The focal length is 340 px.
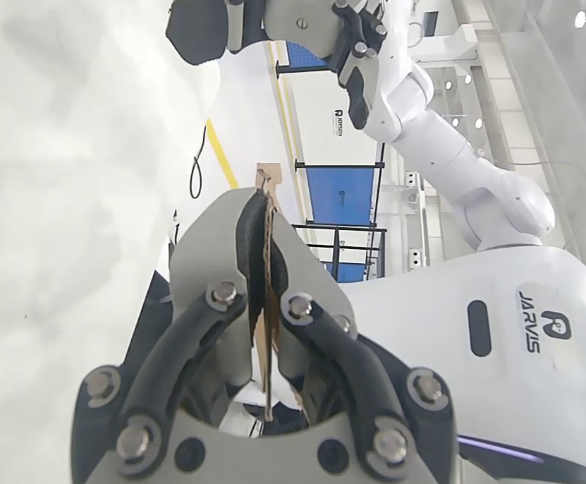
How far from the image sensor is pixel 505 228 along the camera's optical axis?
56.5cm

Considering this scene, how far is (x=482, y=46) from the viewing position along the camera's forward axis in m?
5.196

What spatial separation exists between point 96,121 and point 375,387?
1.317 ft

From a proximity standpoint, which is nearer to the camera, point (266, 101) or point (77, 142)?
point (77, 142)

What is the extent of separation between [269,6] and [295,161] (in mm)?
4327

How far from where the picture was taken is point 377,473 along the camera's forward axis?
5.7cm

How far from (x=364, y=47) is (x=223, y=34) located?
0.097m

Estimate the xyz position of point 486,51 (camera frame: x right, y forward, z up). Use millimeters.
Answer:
(3040, 5169, 2969)

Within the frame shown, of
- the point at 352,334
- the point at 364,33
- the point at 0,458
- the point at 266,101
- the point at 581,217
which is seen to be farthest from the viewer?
the point at 581,217

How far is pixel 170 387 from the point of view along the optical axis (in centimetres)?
6.8

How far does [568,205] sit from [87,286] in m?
5.624

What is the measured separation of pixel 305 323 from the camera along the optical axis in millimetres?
86

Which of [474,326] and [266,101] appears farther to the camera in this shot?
[266,101]

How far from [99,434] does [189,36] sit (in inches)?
9.25

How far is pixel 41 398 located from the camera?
0.304 metres

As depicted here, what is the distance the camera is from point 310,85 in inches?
141.21

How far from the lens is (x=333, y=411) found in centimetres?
7.8

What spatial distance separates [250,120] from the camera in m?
2.715

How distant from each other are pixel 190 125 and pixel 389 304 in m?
0.445

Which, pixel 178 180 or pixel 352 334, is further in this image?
pixel 178 180

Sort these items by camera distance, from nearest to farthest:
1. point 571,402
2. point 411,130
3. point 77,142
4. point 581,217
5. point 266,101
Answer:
point 77,142 < point 571,402 < point 411,130 < point 266,101 < point 581,217

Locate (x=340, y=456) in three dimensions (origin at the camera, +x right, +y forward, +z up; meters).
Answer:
(0.009, 0.064, -0.039)

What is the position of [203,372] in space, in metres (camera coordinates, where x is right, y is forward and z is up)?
(-0.021, 0.081, -0.031)
